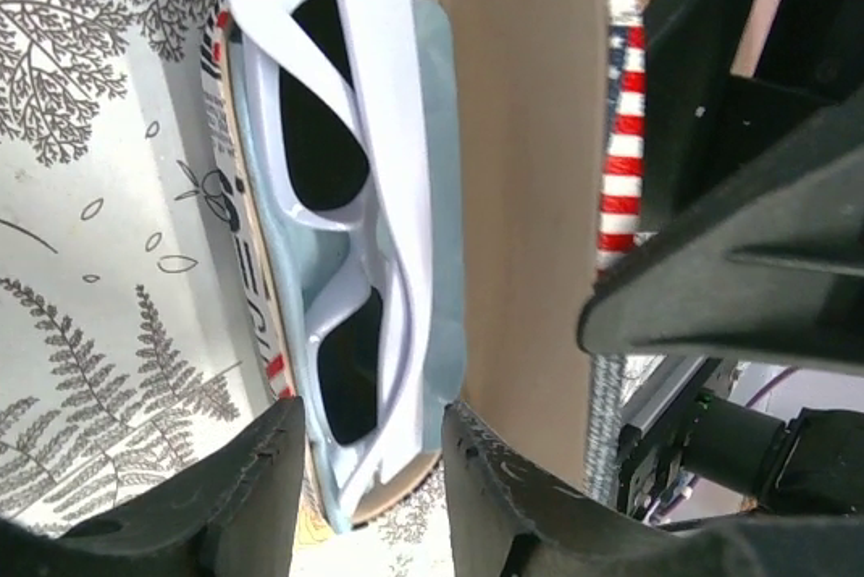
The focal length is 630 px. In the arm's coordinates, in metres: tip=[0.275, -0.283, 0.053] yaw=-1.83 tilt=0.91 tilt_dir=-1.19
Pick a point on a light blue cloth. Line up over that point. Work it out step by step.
Light blue cloth: pixel (306, 256)
Going straight down, the gripper lands at: (320, 387)
Offset right in the image ≈ -0.003 m
Offset up in the image ≈ 0.035 m
Image right, in the arm's axes = (cos(yaw), sin(yaw)) = (cos(-1.83), sin(-1.83)) = (-0.256, -0.967)
Image up, in the arm's axes = (-sin(yaw), cos(yaw)) = (0.967, -0.256)
Move = offset right * image right + offset up * image up = -0.003 * (-0.256, -0.967) + 0.035 * (0.967, -0.256) = (0.035, -0.006) m
Target = tip + move = (0.275, -0.283) + (0.035, -0.006) = (0.310, -0.289) m
Length of the move = sqrt(0.035^2 + (-0.006)^2) = 0.036 m
Lined up before the move (within 0.02 m)? 0.036 >= 0.02, so no
